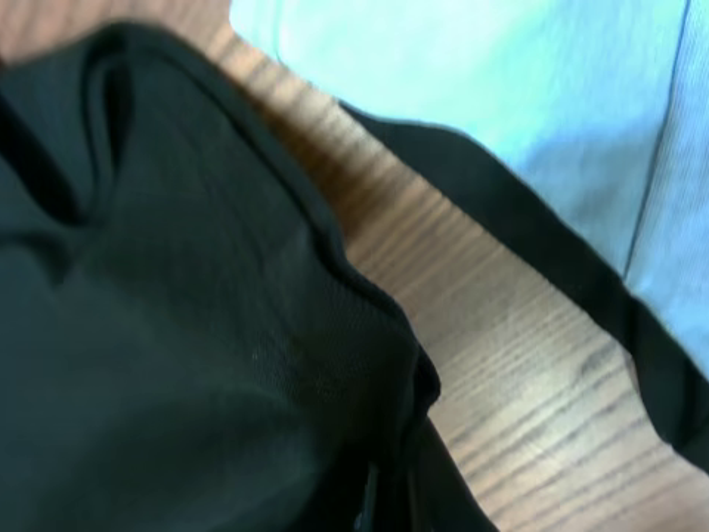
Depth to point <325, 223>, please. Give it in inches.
about 6.6 inches
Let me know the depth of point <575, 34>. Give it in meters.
about 0.121 meters
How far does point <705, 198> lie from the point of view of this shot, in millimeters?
about 118 millimeters
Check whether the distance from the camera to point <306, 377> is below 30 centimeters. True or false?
true
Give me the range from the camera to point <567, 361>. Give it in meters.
about 0.167 meters
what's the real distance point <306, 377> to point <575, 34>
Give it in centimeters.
about 13.7 centimeters
